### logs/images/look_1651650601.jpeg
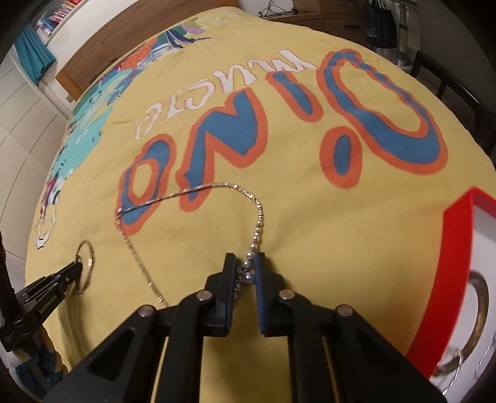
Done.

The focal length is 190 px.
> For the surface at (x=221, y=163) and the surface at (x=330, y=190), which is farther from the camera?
the surface at (x=221, y=163)
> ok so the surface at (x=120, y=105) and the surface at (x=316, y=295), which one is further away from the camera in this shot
the surface at (x=120, y=105)
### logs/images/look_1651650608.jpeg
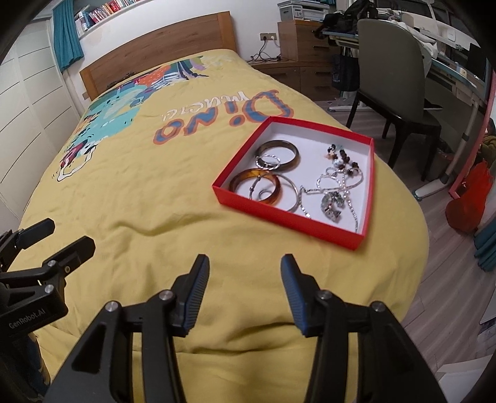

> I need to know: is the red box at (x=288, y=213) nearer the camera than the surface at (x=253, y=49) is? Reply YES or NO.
YES
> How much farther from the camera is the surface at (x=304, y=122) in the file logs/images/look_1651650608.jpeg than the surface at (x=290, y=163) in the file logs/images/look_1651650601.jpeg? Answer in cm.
18.6 cm
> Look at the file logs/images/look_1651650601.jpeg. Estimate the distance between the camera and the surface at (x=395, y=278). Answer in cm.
about 7.9 cm
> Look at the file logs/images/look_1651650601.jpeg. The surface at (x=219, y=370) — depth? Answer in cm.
about 8.8 cm
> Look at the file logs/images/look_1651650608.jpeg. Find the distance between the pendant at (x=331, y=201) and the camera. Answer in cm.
about 23.4 cm
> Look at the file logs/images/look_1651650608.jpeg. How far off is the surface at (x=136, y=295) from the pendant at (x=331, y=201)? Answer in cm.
about 28.0 cm
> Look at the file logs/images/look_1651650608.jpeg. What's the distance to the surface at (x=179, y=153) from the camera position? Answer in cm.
about 36.8 cm
